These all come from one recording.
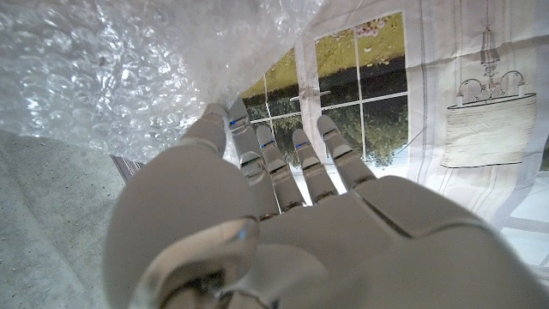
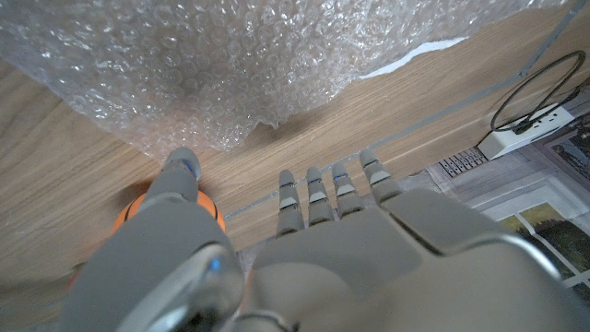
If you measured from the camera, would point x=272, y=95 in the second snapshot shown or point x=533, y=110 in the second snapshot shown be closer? Closer: point x=272, y=95 in the second snapshot shown
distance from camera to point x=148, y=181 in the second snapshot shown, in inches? 9.5 inches, roughly.
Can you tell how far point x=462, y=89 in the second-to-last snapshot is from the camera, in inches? Somewhere near 12.3 inches.
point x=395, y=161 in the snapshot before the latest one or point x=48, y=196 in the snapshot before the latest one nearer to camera Looks like point x=395, y=161 in the snapshot before the latest one.
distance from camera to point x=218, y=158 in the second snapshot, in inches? Depth: 9.6 inches.
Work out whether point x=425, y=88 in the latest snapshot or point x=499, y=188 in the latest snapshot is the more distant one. Point x=499, y=188 in the latest snapshot, by depth.
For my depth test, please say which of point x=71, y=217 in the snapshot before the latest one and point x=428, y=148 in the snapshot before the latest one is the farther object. It's point x=71, y=217 in the snapshot before the latest one.
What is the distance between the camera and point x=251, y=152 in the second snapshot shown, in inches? Maybe 10.0 inches.
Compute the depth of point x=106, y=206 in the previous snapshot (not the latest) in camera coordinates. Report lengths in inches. The depth is 29.4 inches.
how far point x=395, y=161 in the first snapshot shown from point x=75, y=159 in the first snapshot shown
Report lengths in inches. About 39.4 inches apart.
